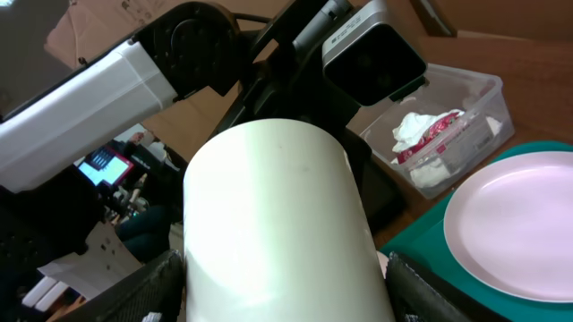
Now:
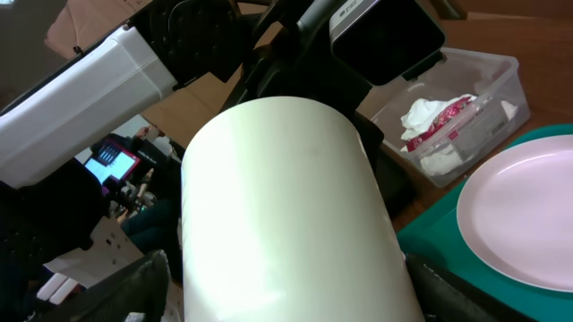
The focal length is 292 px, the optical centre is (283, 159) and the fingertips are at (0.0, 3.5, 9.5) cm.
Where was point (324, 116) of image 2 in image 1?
[314, 138]
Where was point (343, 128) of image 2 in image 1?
[331, 148]
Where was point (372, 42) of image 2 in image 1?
[360, 65]
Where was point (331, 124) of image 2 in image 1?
[320, 145]
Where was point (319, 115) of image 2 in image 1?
[309, 137]
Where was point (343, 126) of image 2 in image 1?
[331, 147]
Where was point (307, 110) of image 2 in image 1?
[299, 132]
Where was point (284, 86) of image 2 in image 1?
[279, 105]
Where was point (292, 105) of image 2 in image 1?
[286, 127]
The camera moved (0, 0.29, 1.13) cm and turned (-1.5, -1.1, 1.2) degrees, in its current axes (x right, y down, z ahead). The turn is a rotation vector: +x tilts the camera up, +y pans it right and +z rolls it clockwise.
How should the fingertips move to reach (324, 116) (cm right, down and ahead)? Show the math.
Match in image 1: (314, 138)
Lens distortion: small
Corrected for the turn = (314, 138) rotated by (1.5, 1.1, -1.2) degrees = (319, 130)
Disparity in y = 130 − 116 = 14 px
Pixels from centre = 130 − 159 = -29 px
Depth = (focal length × move down − pixels from centre × move ahead) ÷ disparity = (292 × 0.29 − (-29) × 1.13) ÷ 14 = (84.68 − (-32.77)) ÷ 14 = 117.45 ÷ 14 = 8.4 cm
Right of the camera = (x − centre x) × depth ÷ focal length = (324 − 283) × 8.4 ÷ 292 = 1.2 cm
Down from the camera = (y − centre y) × depth ÷ focal length = (116 − 159) × 8.4 ÷ 292 = -1.2 cm
From the fingertips = (right, down, depth) − fingertips = (1.2, -1.2, 8.4) − (0.0, 3.5, 9.5) = (1.2, -4.7, -1.1) cm
Would closing now pinch that exact spot? no
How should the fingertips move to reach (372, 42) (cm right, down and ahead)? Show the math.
Match in image 1: (360, 65)
Lens distortion: small, but the shift is too small to rely on once the turn is undone
Depth ≈ 14.2 cm
Right of the camera = (x − centre x) × depth ÷ focal length = (372 − 283) × 14.2 ÷ 292 = 4.3 cm
Down from the camera = (y − centre y) × depth ÷ focal length = (42 − 159) × 14.2 ÷ 292 = -5.7 cm
From the fingertips = (right, down, depth) − fingertips = (4.3, -5.7, 14.2) − (0.0, 3.5, 9.5) = (4.3, -9.2, 4.7) cm
Would closing now pinch that exact spot? no
